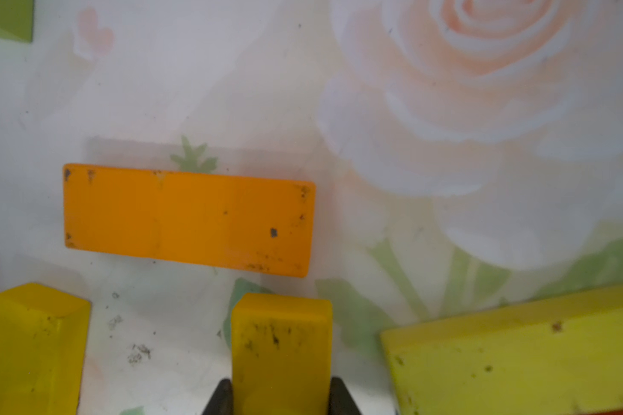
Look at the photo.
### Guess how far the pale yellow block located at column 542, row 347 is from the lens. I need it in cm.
8.4 cm

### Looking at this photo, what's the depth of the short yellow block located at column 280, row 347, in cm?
8.3 cm

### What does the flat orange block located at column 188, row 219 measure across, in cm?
2.8 cm

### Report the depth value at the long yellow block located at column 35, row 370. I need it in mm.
111 mm

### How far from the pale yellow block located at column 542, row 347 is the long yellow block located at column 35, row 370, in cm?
17.5 cm

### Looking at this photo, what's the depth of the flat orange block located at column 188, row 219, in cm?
9.5 cm

